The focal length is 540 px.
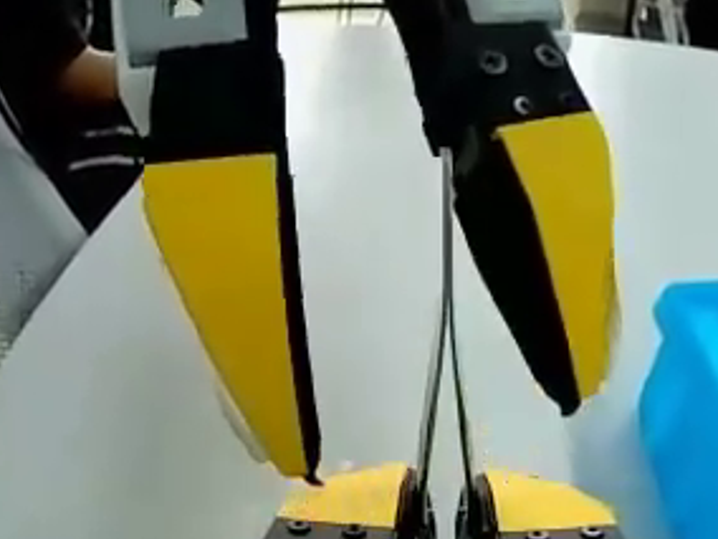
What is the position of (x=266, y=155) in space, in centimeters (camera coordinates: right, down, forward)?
(-1.4, -1.6, 7.7)

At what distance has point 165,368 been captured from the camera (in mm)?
205

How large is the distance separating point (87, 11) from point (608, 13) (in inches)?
95.89

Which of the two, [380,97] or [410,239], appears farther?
[380,97]

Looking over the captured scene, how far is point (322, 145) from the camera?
357 millimetres

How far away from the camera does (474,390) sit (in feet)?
0.615

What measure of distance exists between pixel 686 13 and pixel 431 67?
2.371m

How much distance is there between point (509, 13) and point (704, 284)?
0.356ft

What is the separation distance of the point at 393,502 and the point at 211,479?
0.095m

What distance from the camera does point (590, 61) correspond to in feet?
1.657

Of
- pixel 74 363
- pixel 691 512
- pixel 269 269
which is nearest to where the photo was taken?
pixel 269 269

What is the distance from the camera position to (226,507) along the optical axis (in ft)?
0.513

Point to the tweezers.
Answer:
[443,345]

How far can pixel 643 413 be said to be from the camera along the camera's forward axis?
6.28 inches

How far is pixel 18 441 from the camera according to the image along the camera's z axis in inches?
6.85

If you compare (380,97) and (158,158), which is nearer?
(158,158)

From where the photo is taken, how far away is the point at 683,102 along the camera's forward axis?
0.411 metres

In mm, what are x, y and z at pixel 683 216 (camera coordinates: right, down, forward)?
(184, -29, 264)
